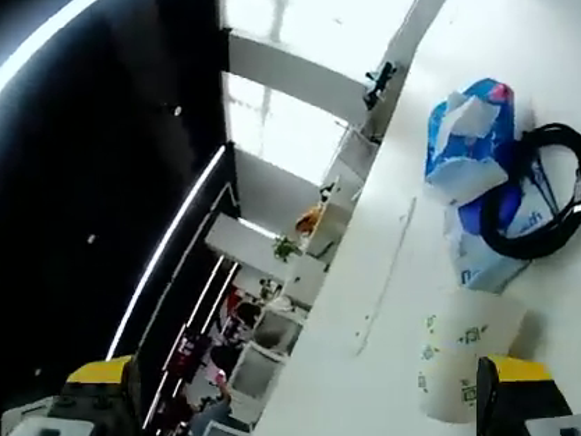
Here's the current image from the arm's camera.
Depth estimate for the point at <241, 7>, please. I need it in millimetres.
2674 millimetres
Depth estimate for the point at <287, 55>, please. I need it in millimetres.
3045 millimetres
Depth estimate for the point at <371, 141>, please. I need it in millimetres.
3029 millimetres
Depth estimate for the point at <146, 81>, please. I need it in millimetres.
2740 millimetres
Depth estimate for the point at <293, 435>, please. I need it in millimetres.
482 millimetres
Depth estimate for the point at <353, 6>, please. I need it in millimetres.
2098 millimetres
